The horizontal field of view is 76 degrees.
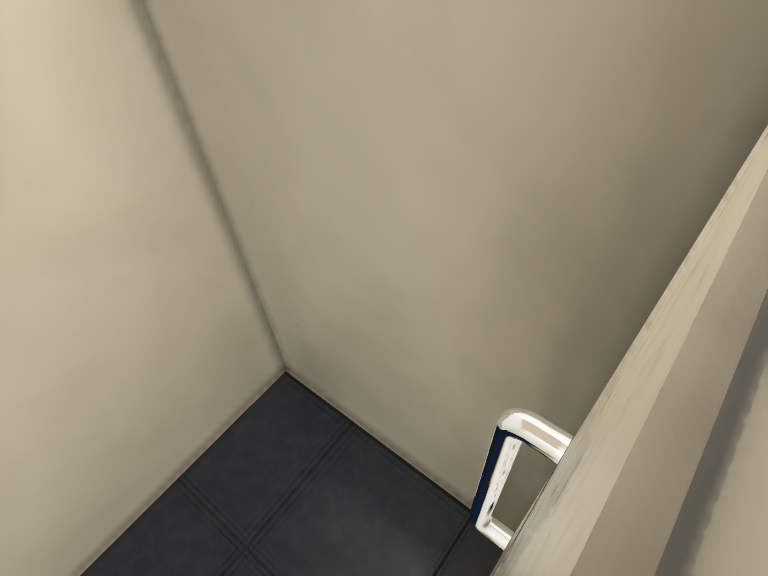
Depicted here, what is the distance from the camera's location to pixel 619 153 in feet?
1.51

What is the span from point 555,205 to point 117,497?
4.493ft

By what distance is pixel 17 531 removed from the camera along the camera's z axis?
1.11m

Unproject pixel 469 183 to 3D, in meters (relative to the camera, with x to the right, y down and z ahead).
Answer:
(0.105, -0.128, 0.604)

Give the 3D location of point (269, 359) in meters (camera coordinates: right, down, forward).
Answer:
(-0.375, 0.234, 1.617)

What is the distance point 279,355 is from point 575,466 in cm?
145.8

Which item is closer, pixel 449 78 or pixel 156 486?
pixel 449 78

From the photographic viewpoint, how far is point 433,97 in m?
0.55

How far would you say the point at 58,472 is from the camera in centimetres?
113.0

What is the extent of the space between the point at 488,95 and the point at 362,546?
49.04 inches

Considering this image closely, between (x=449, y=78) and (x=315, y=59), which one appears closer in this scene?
(x=449, y=78)

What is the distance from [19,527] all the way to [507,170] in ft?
4.26

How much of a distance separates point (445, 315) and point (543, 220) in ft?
1.00

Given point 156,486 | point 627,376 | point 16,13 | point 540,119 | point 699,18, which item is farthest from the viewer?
point 156,486

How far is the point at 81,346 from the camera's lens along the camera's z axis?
1.02 m

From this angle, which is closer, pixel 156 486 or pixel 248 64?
pixel 248 64

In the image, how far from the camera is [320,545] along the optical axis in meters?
1.35

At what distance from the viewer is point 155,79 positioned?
89.1 cm

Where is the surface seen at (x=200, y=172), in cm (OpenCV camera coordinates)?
(-39.5, -24.8, 106.2)

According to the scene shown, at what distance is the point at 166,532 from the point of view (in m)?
1.40

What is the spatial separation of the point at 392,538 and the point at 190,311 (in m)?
0.82

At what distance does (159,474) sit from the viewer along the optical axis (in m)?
1.43

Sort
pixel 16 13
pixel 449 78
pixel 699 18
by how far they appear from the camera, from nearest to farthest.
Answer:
pixel 699 18, pixel 449 78, pixel 16 13
